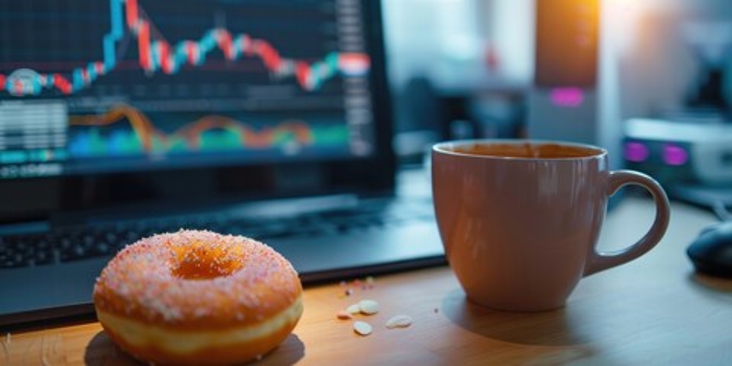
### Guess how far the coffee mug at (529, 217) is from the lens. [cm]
From the viewpoint of this photo, the coffee mug at (529, 217) is 48.5 centimeters away.

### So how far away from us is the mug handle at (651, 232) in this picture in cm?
From where the picture was taken, the mug handle at (651, 232) is about 51.0 centimeters away.

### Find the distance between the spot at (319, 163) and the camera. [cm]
The image puts the spot at (319, 163) at a depth of 73.0 centimeters.

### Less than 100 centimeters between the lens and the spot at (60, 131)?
yep

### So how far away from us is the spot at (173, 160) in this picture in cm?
The camera depth at the spot at (173, 160) is 68.2 centimeters.

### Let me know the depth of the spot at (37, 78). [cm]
The spot at (37, 78) sits 63.2 centimeters from the camera.

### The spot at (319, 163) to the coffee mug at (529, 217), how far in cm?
The direct distance between the spot at (319, 163) and the coffee mug at (529, 217) works out to 27.2 centimeters.

